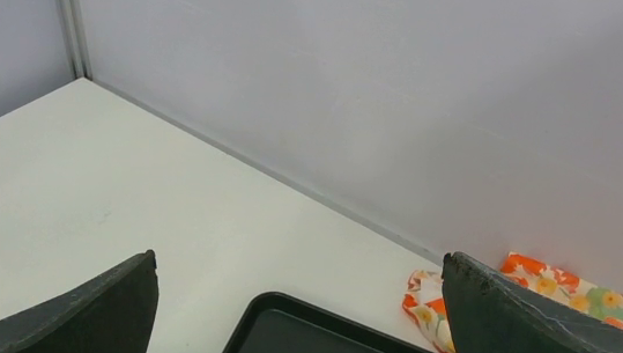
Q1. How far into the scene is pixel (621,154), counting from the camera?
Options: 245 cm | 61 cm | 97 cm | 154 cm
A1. 61 cm

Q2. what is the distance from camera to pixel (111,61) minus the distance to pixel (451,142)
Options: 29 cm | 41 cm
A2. 29 cm

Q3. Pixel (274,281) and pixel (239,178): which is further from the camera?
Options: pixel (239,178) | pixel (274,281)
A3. pixel (239,178)

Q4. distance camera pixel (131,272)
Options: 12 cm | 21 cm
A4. 12 cm

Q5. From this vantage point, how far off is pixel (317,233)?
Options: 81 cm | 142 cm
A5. 81 cm

